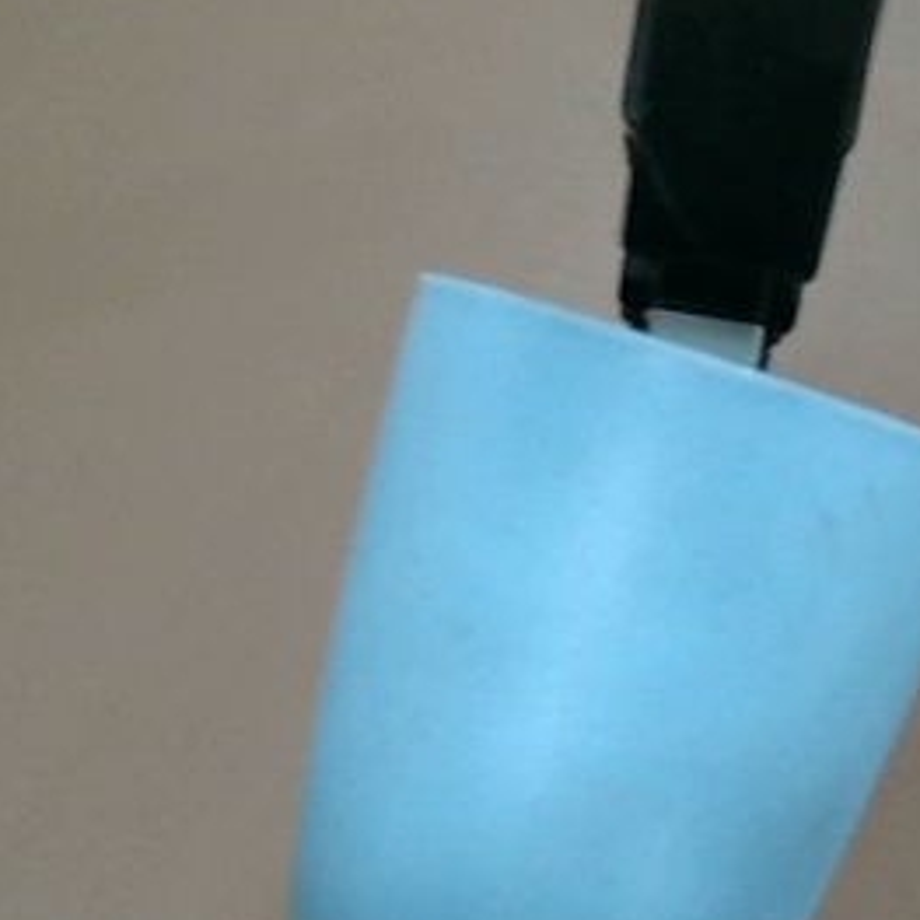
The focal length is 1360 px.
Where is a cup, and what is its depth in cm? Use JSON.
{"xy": [652, 575], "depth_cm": 15.2}
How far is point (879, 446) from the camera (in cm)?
15.2
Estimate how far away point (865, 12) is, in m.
0.173
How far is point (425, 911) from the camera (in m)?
0.166
